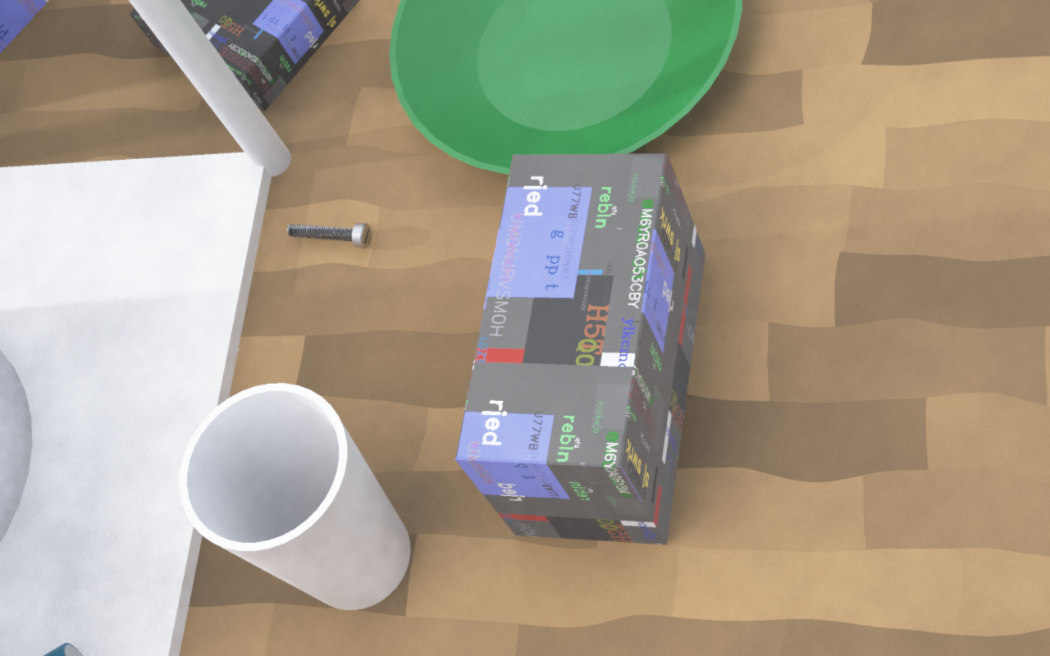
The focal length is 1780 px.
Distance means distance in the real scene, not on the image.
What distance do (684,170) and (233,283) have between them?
0.209 metres

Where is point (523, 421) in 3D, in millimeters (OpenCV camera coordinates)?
(0, 34, 648)

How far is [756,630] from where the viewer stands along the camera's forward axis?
0.674 meters

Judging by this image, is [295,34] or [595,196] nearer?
[595,196]

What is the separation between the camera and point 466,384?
0.757 m

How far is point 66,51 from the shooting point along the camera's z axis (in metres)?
0.909

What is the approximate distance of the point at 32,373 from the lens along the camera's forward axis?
0.811m

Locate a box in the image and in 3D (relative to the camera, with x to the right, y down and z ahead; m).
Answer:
[585, 348], at (0.022, 0.008, 0.655)

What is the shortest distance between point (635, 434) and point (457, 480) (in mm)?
115

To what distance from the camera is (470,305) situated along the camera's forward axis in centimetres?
77.4

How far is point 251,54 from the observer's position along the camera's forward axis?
836 millimetres

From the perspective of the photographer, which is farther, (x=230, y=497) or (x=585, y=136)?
(x=585, y=136)

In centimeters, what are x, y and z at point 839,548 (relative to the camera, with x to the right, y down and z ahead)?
(12.0, 8.4, 68.0)

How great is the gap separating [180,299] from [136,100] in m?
0.130

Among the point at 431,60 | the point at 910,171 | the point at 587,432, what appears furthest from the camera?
the point at 431,60

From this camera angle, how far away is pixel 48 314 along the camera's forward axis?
2.702ft

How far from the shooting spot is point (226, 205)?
2.703 ft

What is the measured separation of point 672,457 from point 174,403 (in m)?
0.227
